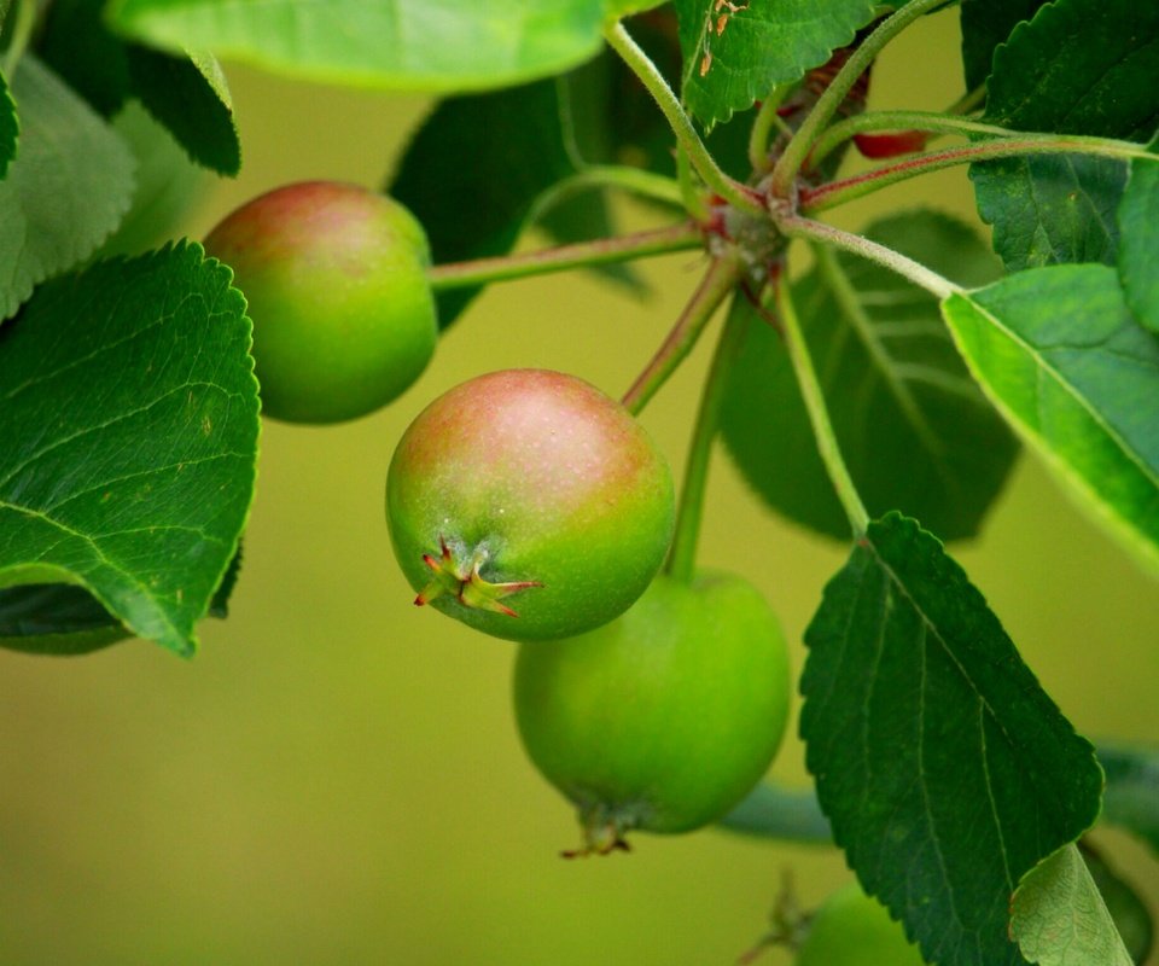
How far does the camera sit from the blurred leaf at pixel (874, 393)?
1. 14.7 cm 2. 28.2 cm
2. 28.2 cm
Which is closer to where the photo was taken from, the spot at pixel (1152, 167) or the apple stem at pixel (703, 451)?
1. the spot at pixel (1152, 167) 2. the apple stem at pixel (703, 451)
1. the spot at pixel (1152, 167)
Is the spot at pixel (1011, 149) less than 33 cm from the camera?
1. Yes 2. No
1. Yes
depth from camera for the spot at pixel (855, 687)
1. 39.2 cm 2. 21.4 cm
2. 21.4 cm
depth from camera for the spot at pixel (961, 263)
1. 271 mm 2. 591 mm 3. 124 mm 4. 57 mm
1. 271 mm
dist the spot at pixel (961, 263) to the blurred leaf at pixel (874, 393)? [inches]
0.8 in
